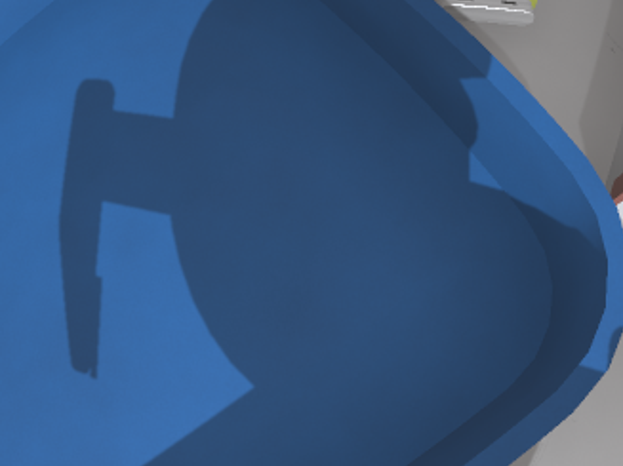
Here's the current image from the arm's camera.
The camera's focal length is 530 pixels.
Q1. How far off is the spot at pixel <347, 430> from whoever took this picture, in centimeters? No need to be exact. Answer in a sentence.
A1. Along the camera's viewing axis, the spot at pixel <347, 430> is 13 cm out.

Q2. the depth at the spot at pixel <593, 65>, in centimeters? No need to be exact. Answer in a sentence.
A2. The distance from the camera to the spot at pixel <593, 65> is 15 cm.

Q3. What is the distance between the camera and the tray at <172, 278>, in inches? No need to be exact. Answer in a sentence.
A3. Looking through the camera, the tray at <172, 278> is about 6 in away.

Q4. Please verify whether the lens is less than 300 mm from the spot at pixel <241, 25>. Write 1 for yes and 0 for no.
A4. 1

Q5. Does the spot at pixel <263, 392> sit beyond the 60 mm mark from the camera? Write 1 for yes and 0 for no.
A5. 1

